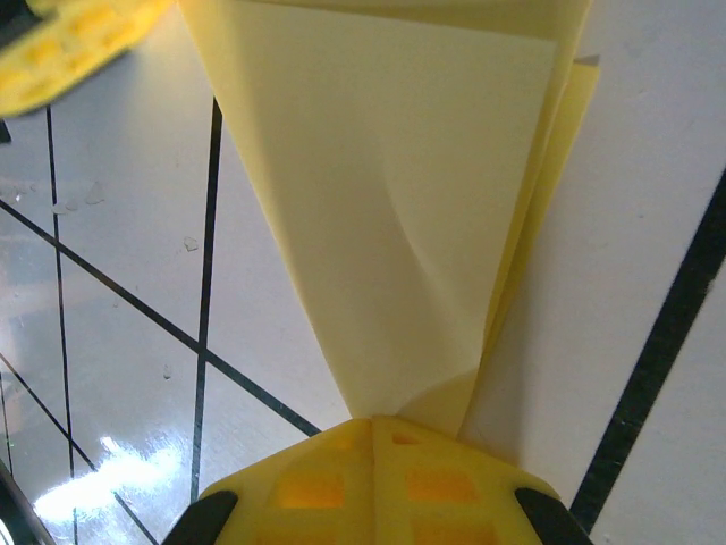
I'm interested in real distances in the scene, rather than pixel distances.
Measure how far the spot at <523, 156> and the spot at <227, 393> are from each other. The spot at <523, 156> and the spot at <227, 393> sit about 4.0 in from each other.
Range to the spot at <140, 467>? The camera's distance to the spot at <140, 467> comes out to 6.8 in.
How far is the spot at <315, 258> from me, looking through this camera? The spot at <315, 258> sits 3.7 in from the camera.
